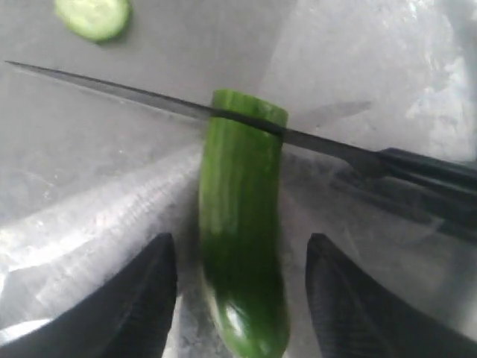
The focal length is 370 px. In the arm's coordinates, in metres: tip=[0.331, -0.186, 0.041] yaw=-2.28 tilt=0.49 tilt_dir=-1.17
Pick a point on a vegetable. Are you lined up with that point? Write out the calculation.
Vegetable: at (242, 247)
Where the gripper would land: (242, 260)
Offset right in the image ≈ -0.004 m
Offset up in the image ≈ 0.006 m
Image right, in the arm's axes = (cos(yaw), sin(yaw)) = (cos(-2.28), sin(-2.28)) = (-0.651, -0.759)
Image up, in the arm's axes = (-sin(yaw), cos(yaw)) = (0.759, -0.651)
Move = offset right · image right + offset up · image up = -0.004 · (-0.651, -0.759) + 0.006 · (0.759, -0.651) = (0.007, -0.001) m
Goal = tip + move = (0.331, -0.186) + (0.007, -0.001) = (0.338, -0.187) m
Distance to move = √(0.007² + (-0.001)²) = 0.007 m
Lined up (within 0.02 m)? 0.007 < 0.02, so yes
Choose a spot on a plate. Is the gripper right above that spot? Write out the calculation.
Plate: at (89, 186)
Where the gripper would land: (242, 260)
Offset right in the image ≈ -0.048 m
Offset up in the image ≈ 0.024 m
Image right, in the arm's axes = (cos(yaw), sin(yaw)) = (cos(-2.28), sin(-2.28)) = (-0.651, -0.759)
Image up, in the arm's axes = (-sin(yaw), cos(yaw)) = (0.759, -0.651)
Move = offset right · image right + offset up · image up = -0.048 · (-0.651, -0.759) + 0.024 · (0.759, -0.651) = (0.049, 0.021) m
Goal = tip + move = (0.331, -0.186) + (0.049, 0.021) = (0.380, -0.165) m
Distance to move = √(0.049² + 0.021²) = 0.053 m
Lined up (within 0.02 m)? 0.053 ≥ 0.02, so no
